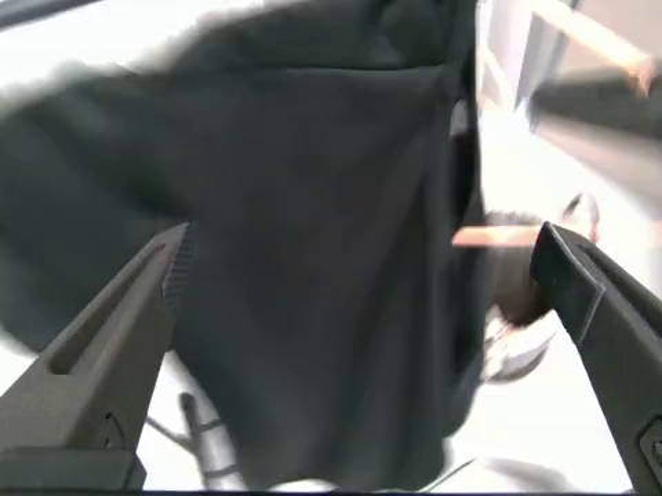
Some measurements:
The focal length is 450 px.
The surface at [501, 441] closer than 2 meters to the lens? Yes
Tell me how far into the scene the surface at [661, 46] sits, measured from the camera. 1.33 meters
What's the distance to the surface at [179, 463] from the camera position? 1.22 meters
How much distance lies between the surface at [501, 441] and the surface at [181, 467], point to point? 0.86 meters
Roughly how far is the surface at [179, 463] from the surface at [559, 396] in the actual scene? 1.05 meters
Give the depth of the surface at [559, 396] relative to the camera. 1.20 meters
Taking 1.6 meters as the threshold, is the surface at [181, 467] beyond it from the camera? No
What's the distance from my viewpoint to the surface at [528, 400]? 1.20 meters
